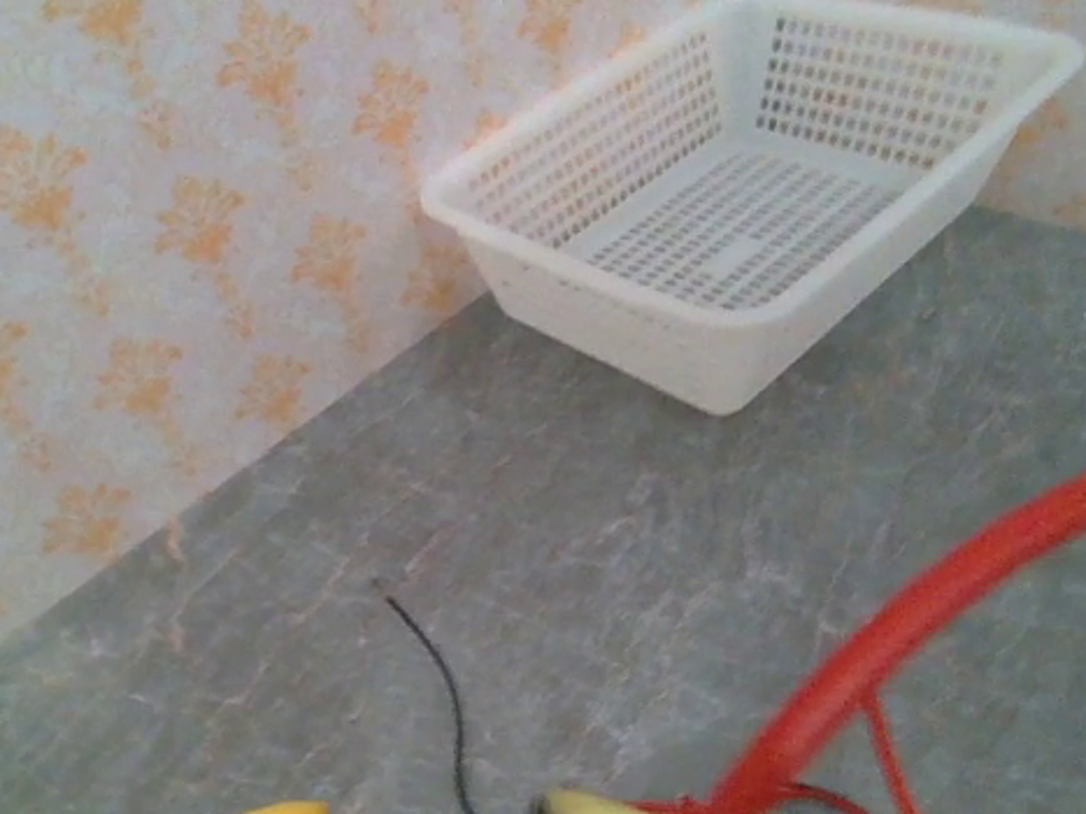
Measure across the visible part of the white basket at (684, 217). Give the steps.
Physical span ≈ 33.5 cm
Edges: (541, 329), (934, 12)
Span in the image = √((934 − 541)² + (329 − 12)²) = 505 px
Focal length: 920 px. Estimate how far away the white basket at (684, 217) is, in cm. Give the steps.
Distance = focal length × physical span ÷ span in the image = 920 × 33.5 ÷ 505 = 61.0 cm
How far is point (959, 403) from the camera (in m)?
0.512
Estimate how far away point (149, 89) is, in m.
0.458
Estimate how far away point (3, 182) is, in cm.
43.3
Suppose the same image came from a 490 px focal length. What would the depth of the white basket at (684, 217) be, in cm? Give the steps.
Distance = focal length × physical span ÷ span in the image = 490 × 33.5 ÷ 505 = 32.5 cm
